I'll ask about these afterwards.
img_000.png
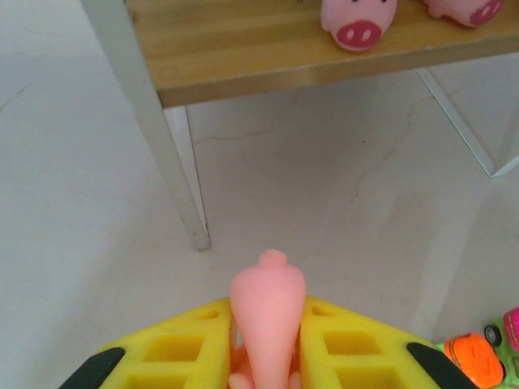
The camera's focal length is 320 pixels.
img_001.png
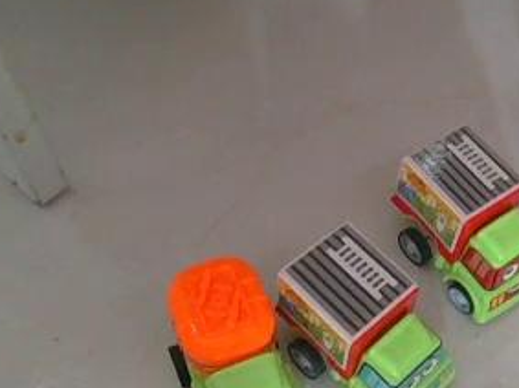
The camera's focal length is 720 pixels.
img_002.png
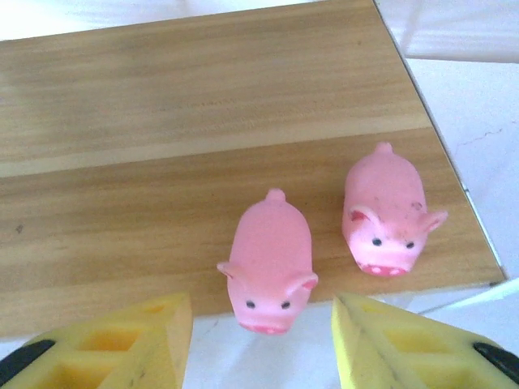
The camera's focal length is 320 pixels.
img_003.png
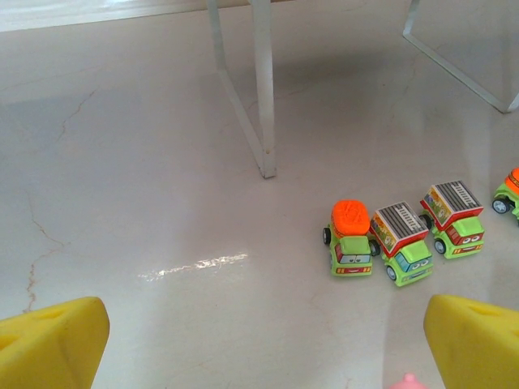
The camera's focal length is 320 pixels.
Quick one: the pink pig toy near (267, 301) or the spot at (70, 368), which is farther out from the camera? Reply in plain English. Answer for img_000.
Of the spot at (70, 368) and the pink pig toy near (267, 301), the more remote from the camera is the spot at (70, 368).
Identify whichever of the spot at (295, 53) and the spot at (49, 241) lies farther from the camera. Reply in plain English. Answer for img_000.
Checking the spot at (295, 53) against the spot at (49, 241), the farther from the camera turns out to be the spot at (49, 241).
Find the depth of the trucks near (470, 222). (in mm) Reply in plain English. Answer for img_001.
Seen from the camera, the trucks near (470, 222) lie at a depth of 201 mm.
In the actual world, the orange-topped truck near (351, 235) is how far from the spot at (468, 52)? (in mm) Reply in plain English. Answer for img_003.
The 3D distance between the orange-topped truck near (351, 235) and the spot at (468, 52) comes to 382 mm.
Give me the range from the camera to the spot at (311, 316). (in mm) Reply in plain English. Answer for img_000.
The camera's distance to the spot at (311, 316) comes out to 77 mm.
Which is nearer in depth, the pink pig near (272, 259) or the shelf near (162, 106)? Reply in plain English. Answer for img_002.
Of the two, the pink pig near (272, 259) and the shelf near (162, 106), the one nearest the camera is the pink pig.
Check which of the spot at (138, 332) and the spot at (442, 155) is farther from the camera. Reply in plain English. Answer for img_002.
Ranking the spot at (138, 332) and the spot at (442, 155) by depth, the farther comes out as the spot at (442, 155).
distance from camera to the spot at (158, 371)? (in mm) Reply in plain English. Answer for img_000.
From the look of it, the spot at (158, 371) is 59 mm from the camera.
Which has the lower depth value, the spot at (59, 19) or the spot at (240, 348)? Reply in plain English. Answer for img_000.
The spot at (59, 19) and the spot at (240, 348) differ in depth, and the closer of them is the spot at (240, 348).
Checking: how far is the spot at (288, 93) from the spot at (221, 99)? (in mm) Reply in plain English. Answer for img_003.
Going straight from the spot at (288, 93) to the spot at (221, 99) covers 81 mm.
